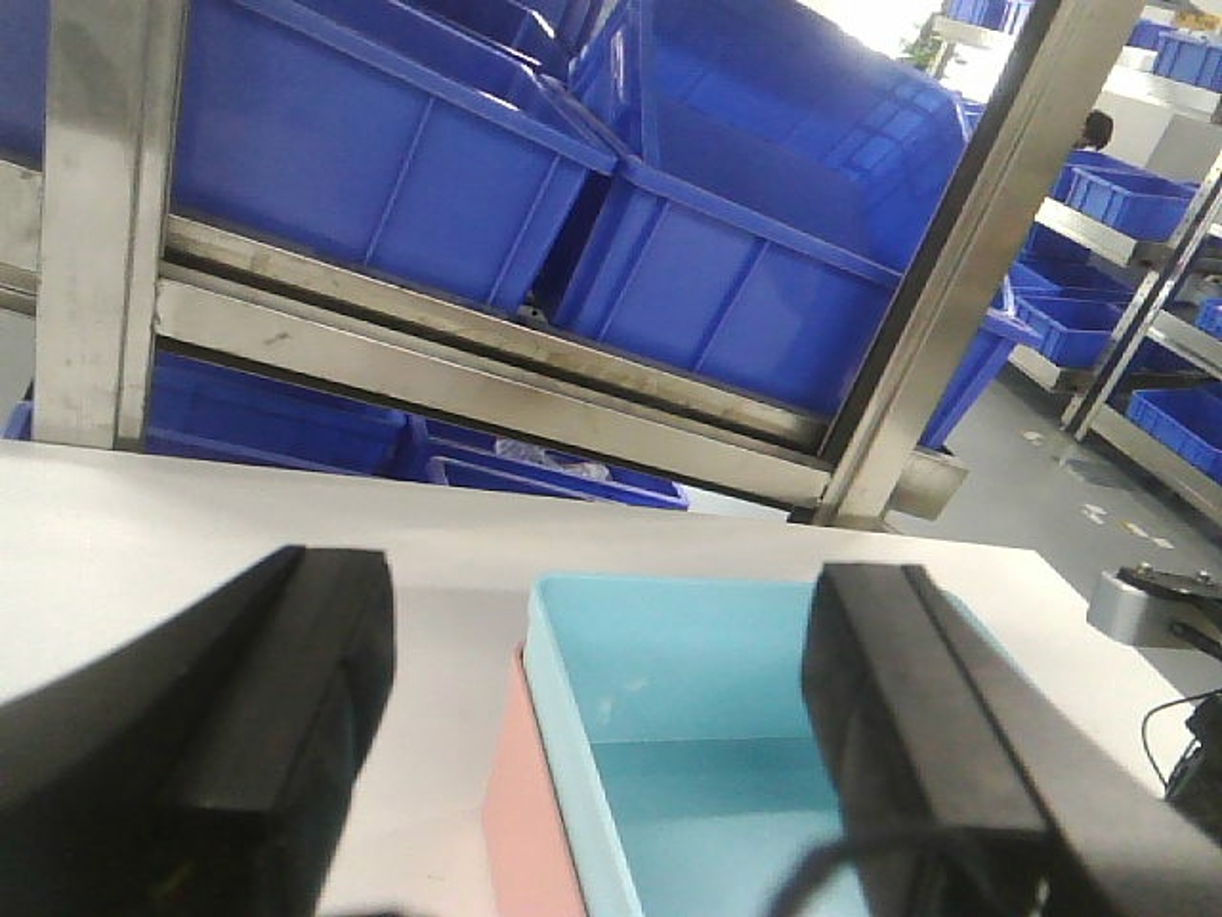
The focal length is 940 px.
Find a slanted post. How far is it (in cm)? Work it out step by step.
Pixel: (955, 287)
Opposite edges: (927, 237), (1003, 274)
Apparent size = √((1003 − 927)² + (274 − 237)²) = 85 px
Actual size ≈ 7.0 cm
Distance = focal length × actual size / apparent size = 940 × 7.0 / 85 = 77.4 cm
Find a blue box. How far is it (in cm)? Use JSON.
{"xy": [726, 765], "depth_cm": 52.3}
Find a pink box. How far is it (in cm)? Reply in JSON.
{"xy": [520, 822], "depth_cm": 41.8}
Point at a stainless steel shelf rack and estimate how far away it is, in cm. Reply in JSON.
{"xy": [478, 363], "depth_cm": 76.1}
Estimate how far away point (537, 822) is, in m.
0.394
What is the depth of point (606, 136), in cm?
83.1
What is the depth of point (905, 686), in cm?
8.9
